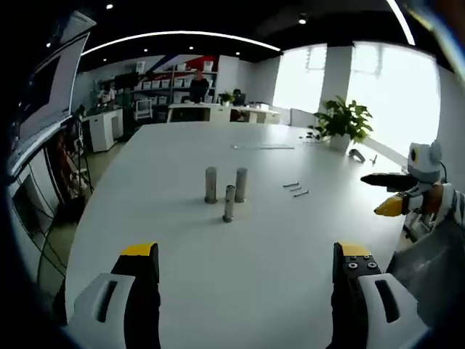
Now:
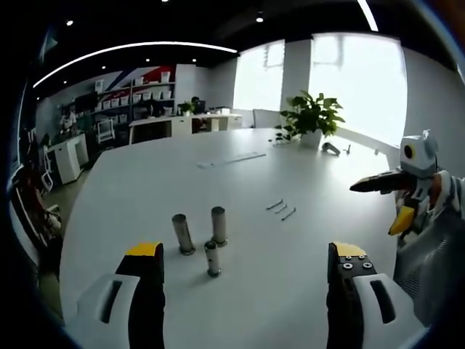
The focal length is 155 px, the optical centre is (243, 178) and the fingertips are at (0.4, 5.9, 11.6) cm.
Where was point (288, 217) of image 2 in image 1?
[300, 195]
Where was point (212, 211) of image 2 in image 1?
[237, 171]
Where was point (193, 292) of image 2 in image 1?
[207, 229]
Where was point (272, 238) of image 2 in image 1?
[282, 207]
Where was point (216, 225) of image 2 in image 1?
[238, 184]
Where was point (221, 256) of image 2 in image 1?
[236, 208]
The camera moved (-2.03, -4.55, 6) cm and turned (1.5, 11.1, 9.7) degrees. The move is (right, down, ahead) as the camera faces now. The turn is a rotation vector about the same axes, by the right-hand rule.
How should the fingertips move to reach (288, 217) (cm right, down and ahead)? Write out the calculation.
In image 1: (300, 195)
Lens distortion: small
Without the rotation = (300, 195) rotated by (-1.5, -11.1, -9.7) degrees = (270, 191)
Disparity in y = 191 − 217 = -26 px
Pixels from centre = 191 − 178 = 13 px
Depth = (focal length × move down − pixels from centre × move ahead) / disparity = (155 × (-4.55) − 13 × 6) / (-26) = (-705.25 − 78) / (-26) = -783.25 / (-26) = 30.1 cm
Right of the camera ≈ 9.1 cm
Down from the camera ≈ 8.0 cm
From the fingertips = (right, down, depth) − fingertips = (9.1, 8.0, 30.1) − (0.4, 5.9, 11.6) = (8.7, 2.1, 18.5) cm
Between the fingers? no
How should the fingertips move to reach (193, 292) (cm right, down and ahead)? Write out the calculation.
In image 1: (207, 229)
Lens distortion: too large to triangulate
Estimated depth ≈ 14.5 cm
Right of the camera ≈ -6.2 cm
Down from the camera ≈ 14.1 cm
From the fingertips = (right, down, depth) − fingertips = (-6.2, 14.1, 14.5) − (0.4, 5.9, 11.6) = (-6.6, 8.2, 2.9) cm
Between the fingers? no
